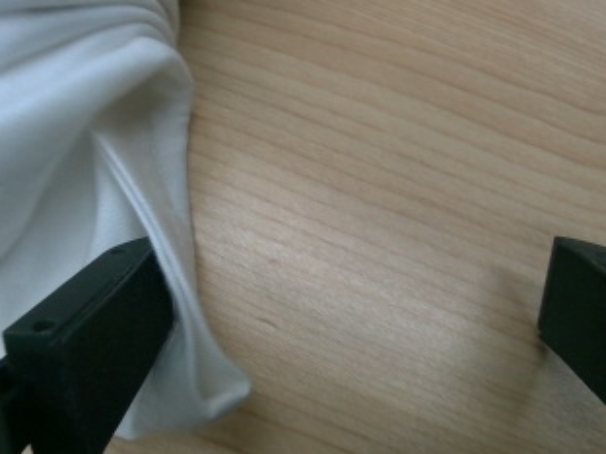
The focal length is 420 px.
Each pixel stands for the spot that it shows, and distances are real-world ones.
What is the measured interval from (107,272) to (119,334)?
0.46 inches

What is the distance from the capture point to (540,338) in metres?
0.100

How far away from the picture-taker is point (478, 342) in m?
0.101

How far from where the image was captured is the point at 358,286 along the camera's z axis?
0.106 meters

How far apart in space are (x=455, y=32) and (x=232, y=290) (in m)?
0.106

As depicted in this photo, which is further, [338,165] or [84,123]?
[338,165]

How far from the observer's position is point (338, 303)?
10.5 centimetres

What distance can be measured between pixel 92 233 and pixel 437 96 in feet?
0.331

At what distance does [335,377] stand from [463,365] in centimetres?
3.1

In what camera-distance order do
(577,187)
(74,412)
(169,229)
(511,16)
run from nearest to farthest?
(74,412) < (169,229) < (577,187) < (511,16)

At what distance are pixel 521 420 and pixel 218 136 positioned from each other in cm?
10.6

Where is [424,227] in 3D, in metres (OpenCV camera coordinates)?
(0.032, 0.000, 0.111)

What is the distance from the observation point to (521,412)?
0.096m

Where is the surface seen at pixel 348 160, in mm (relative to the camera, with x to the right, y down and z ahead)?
(13, -19, 118)

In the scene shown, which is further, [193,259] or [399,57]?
[399,57]

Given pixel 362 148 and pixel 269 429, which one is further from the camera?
pixel 362 148

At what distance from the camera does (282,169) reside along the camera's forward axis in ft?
0.385

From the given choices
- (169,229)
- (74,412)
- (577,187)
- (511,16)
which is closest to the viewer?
(74,412)

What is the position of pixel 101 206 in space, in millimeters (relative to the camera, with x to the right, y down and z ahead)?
(-44, -5, 95)

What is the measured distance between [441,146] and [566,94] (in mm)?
45

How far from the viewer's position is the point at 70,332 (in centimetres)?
5.9

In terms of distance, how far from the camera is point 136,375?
0.243ft

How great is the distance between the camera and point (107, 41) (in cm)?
9.9
